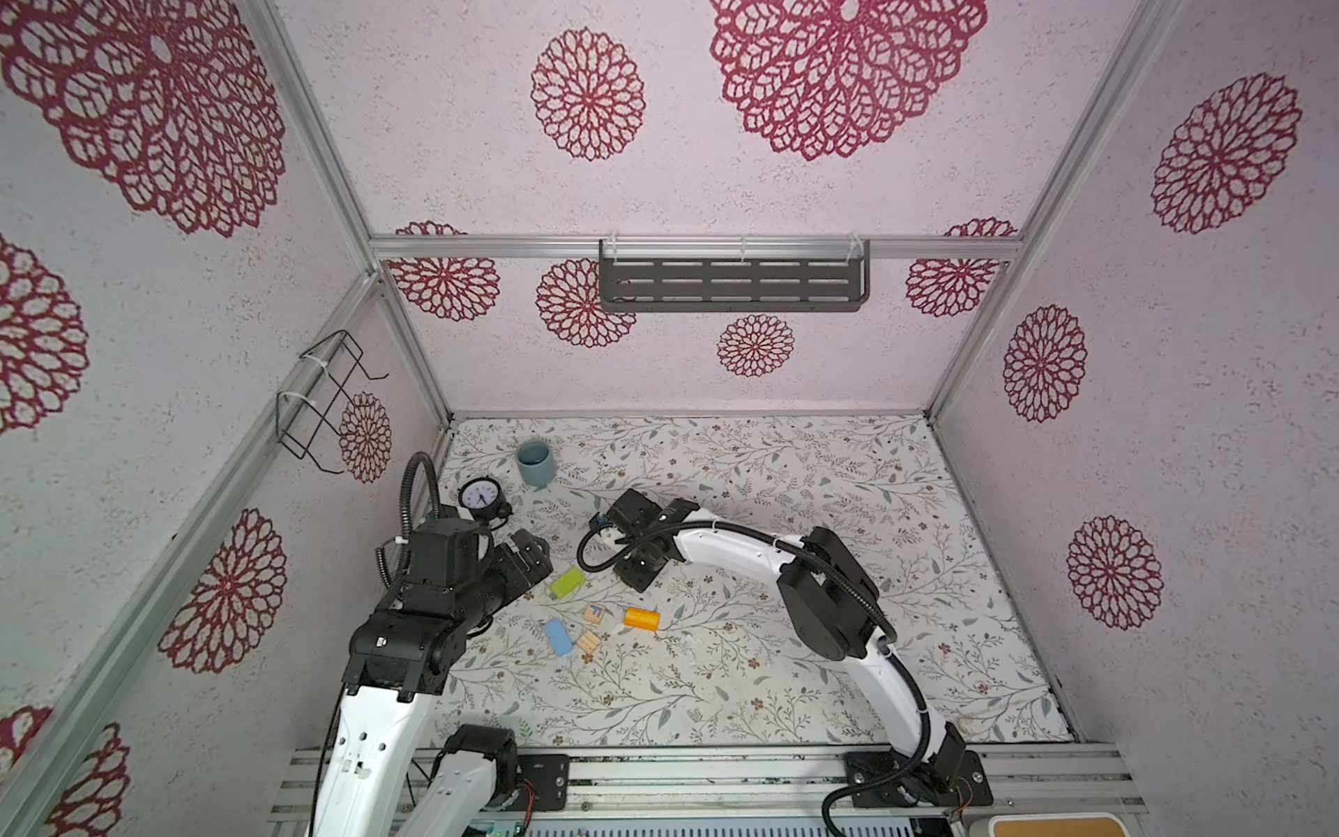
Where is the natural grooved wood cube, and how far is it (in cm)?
(588, 641), 87.9 cm
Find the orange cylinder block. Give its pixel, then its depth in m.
(648, 621), 0.904 m
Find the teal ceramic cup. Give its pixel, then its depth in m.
(538, 463), 1.056 m
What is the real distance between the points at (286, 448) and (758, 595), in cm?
77.3
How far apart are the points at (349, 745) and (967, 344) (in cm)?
123.8
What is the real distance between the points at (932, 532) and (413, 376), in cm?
114.5
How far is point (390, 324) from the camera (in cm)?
104.5
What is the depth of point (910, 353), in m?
1.158
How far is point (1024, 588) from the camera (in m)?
0.989
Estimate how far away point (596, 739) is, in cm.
79.5
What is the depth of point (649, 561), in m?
0.818
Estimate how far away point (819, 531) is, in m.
0.603
